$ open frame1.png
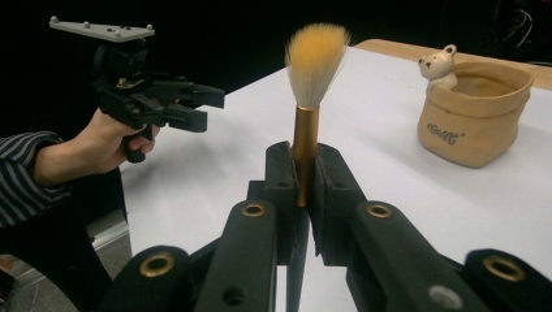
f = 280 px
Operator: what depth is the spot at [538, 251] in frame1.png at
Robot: Roughly 20.1 centimetres
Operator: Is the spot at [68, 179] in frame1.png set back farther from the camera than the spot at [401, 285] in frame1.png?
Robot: Yes
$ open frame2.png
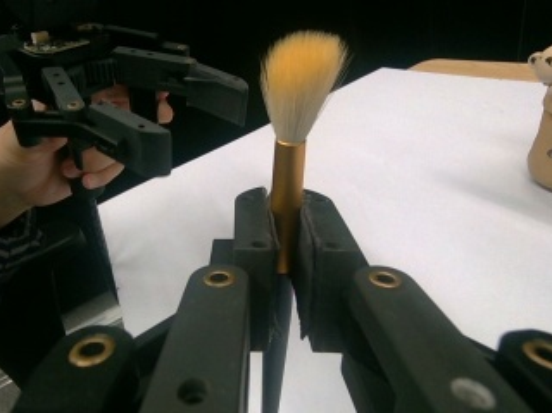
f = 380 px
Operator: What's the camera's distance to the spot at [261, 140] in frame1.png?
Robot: Roughly 40.5 centimetres
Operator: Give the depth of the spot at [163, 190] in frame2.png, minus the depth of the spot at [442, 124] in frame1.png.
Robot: 21.5 centimetres
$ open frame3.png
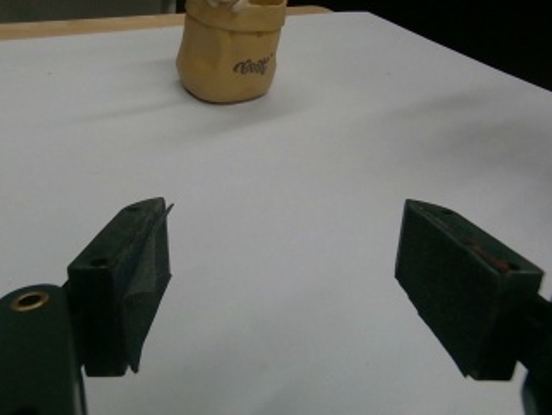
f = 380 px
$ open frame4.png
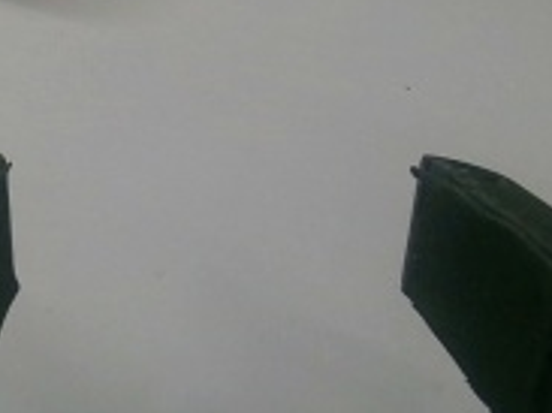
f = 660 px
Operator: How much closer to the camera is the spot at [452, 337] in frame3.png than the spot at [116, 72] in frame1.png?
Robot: 21.7 centimetres
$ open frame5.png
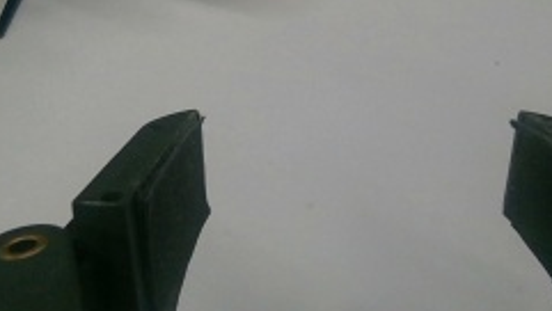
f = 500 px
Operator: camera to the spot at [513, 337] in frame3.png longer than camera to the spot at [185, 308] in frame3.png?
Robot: No
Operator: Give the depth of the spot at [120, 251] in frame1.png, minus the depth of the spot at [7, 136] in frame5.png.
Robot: 95.8 centimetres
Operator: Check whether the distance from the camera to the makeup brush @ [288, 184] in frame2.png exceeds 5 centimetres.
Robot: Yes
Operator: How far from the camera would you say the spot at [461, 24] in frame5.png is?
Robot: Roughly 29.1 centimetres
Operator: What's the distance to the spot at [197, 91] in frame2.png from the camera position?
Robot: Roughly 21.4 centimetres
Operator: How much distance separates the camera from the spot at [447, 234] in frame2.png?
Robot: Roughly 28.1 centimetres
